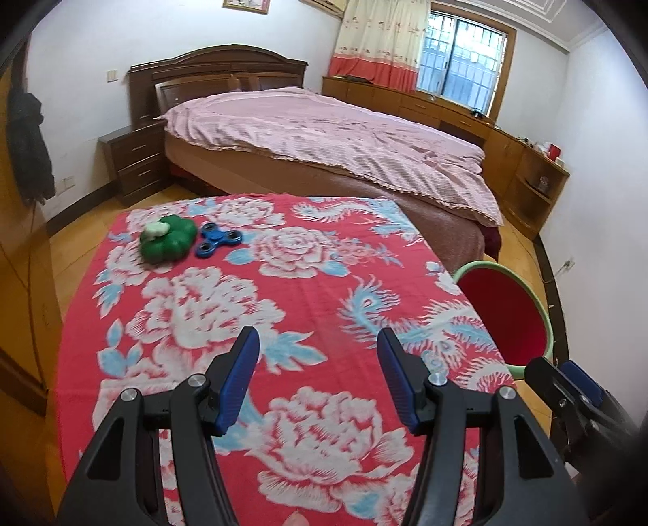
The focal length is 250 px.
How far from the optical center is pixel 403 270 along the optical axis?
34.7cm

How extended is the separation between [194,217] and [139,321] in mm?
211

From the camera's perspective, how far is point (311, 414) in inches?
7.54

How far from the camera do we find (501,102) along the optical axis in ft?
6.47

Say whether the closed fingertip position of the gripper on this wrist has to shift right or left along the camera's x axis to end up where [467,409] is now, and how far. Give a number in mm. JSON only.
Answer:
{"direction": "right", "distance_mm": 49}

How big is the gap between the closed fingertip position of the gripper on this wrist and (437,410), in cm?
7.9

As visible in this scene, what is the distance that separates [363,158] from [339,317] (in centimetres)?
75.6

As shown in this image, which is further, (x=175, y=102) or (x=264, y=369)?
(x=175, y=102)

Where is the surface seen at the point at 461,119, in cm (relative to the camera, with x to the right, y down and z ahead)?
(162.6, -172.9, 218.0)

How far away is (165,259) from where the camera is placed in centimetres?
29.2

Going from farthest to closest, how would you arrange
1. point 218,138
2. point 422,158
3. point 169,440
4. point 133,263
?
point 218,138
point 422,158
point 133,263
point 169,440

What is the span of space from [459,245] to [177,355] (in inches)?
32.17

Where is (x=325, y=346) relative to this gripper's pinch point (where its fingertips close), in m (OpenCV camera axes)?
(0.004, 0.045, 0.114)

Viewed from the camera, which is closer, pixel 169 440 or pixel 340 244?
pixel 169 440

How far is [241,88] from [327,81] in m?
1.58

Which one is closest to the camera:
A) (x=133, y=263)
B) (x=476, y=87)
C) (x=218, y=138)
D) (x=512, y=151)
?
(x=133, y=263)

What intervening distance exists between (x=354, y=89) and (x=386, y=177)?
2.75m

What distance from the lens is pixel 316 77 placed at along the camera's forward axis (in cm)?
263.3

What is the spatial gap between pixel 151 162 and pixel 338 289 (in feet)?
5.54

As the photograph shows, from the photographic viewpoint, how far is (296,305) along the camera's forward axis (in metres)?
0.28

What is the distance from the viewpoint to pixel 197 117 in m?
1.20

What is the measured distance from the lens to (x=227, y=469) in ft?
0.47

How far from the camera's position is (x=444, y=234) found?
741mm

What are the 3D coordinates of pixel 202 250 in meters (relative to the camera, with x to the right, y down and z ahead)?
(-0.163, -0.024, 0.314)

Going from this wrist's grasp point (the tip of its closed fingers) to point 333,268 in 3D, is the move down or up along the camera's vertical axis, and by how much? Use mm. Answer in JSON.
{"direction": "up", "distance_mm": 34}

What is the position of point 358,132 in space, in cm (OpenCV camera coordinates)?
(20.2, -73.3, 120.0)

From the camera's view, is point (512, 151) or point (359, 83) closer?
point (512, 151)
